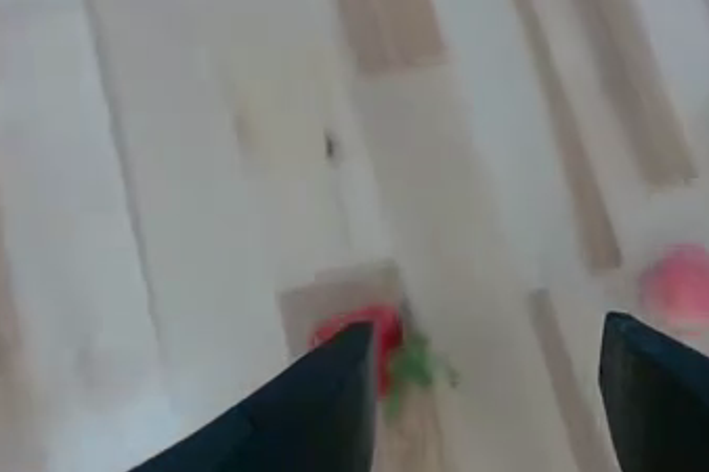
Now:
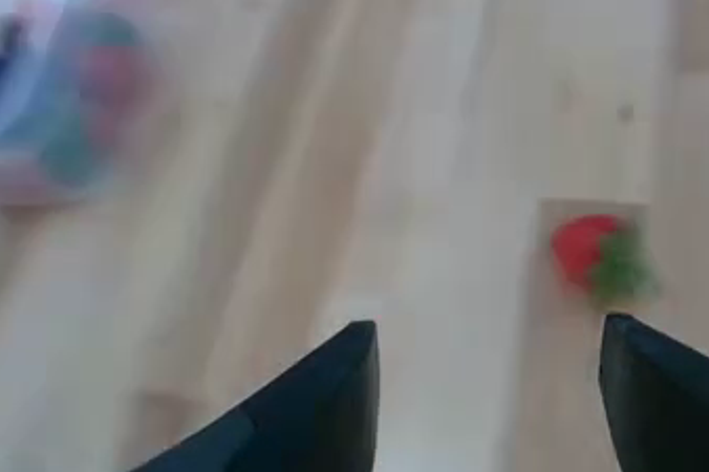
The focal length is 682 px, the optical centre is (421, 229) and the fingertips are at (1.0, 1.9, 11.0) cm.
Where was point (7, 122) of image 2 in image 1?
out of view
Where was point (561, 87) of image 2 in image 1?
[240, 132]
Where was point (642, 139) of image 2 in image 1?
[361, 177]
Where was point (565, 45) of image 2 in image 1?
[223, 71]
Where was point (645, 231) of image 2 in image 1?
[407, 293]
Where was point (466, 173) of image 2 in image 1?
[173, 285]
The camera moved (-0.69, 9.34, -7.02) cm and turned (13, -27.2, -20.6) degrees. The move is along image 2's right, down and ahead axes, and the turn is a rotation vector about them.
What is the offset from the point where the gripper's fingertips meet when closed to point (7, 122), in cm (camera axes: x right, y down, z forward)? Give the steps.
Match in image 1: out of view, so can't triangulate
Depth ≈ 28.8 cm
Right of the camera ≈ -17.7 cm
Down from the camera ≈ -4.6 cm
From the fingertips = (right, down, depth) - fingertips = (-17.7, -4.6, 28.8) - (1.0, 1.9, 11.0) = (-18.7, -6.5, 17.8) cm
Between the fingers? no
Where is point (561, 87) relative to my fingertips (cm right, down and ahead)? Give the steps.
Match in image 1: (240, 132)
Lens distortion: small
Without the rotation = (240, 132) rotated by (-13, 27.2, 20.6) degrees = (582, 289)
Shift in y = 289 - 87 = 202 px
Pixels from centre = 289 - 229 = 60 px
Depth = (focal length * move down - pixels from centre * move ahead) / shift = (682 * 9.34 - 60 * (-7.02)) / 202 = (6369.88 - (-421.2)) / 202 = 6791.08 / 202 = 33.6 cm
Right of the camera = (x - centre x) * depth / focal length = (561 - 421) * 33.6 / 682 = 6.9 cm
Down from the camera = (y - centre y) * depth / focal length = (87 - 229) * 33.6 / 682 = -7.0 cm
From the fingertips = (right, down, depth) - fingertips = (6.9, -7.0, 33.6) - (1.0, 1.9, 11.0) = (5.9, -8.9, 22.6) cm
Between the fingers? no
